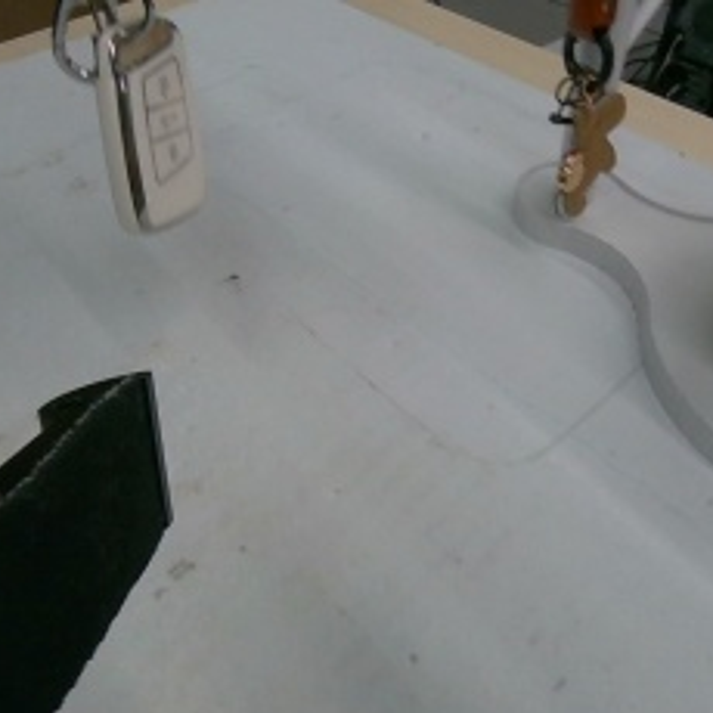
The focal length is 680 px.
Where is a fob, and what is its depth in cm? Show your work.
Location: (147, 103)
Endpoints: (104, 132), (192, 116)
Size in pixels = √((192 − 104)² + (132 − 116)²) = 89 px
Actual size ≈ 3.1 cm
Depth = focal length × actual size ÷ size in pixels = 680 × 3.1 ÷ 89 = 23.7 cm
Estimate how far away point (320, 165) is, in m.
0.382
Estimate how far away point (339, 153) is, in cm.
39.0
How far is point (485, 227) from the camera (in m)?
0.343
